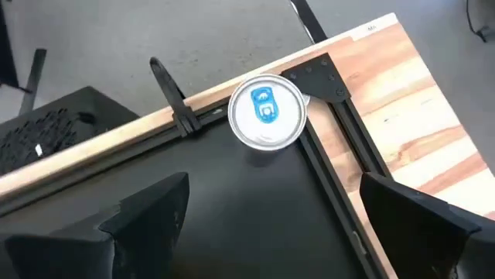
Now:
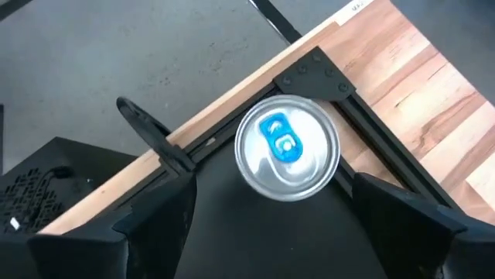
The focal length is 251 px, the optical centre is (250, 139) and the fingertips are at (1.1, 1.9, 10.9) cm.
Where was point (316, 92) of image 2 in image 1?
[316, 91]
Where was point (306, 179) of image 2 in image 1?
[277, 139]
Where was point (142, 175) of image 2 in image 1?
[157, 124]
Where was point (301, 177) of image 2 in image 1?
[273, 136]
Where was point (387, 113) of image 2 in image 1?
[374, 125]
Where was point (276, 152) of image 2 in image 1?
[258, 114]
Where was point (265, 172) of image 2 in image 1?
[247, 126]
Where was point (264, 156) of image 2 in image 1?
[249, 115]
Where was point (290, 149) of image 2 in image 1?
[269, 114]
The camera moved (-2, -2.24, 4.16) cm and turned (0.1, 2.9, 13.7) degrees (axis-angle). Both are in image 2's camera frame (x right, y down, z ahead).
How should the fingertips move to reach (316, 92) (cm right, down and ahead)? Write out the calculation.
Same point in image 1: (316, 91)
Lens distortion: small
With the camera's turn undone = (316, 91) rotated by (-0.1, -2.9, -13.7) degrees = (290, 79)
Parallax in x = 290 - 316 = -26 px
Pixels from centre = 290 - 250 = 40 px
Depth = (focal length * move right - pixels from centre * move ahead) / parallax = (251 * (-2) - 40 * 4.16) / (-26) = (-502 - 166.4) / (-26) = -668.4 / (-26) = 25.7 cm
Right of the camera = (x - centre x) * depth / focal length = (316 - 250) * 25.7 / 251 = 6.8 cm
Down from the camera = (y - centre y) * depth / focal length = (92 - 139) * 25.7 / 251 = -4.8 cm
From the fingertips = (right, down, depth) - fingertips = (6.8, -4.8, 25.7) - (1.1, 1.9, 10.9) = (5.7, -6.7, 14.8) cm
Between the fingers? no
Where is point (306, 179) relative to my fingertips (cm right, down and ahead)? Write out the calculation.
Same point in image 1: (277, 139)
Lens distortion: small
With the camera's turn undone = (277, 139) rotated by (-0.1, -2.9, -13.7) degrees = (264, 135)
Parallax in y = 135 - 179 = -44 px
Pixels from centre = 135 - 139 = -4 px
Depth = (focal length * move down - pixels from centre * move ahead) / parallax = (251 * (-2.24) - (-4) * 4.16) / (-44) = (-562.24 - (-16.64)) / (-44) = -545.6 / (-44) = 12.4 cm
Right of the camera = (x - centre x) * depth / focal length = (306 - 250) * 12.4 / 251 = 2.8 cm
Down from the camera = (y - centre y) * depth / focal length = (179 - 139) * 12.4 / 251 = 2.0 cm
From the fingertips = (right, down, depth) - fingertips = (2.8, 2.0, 12.4) - (1.1, 1.9, 10.9) = (1.7, 0.1, 1.5) cm
Between the fingers? maybe
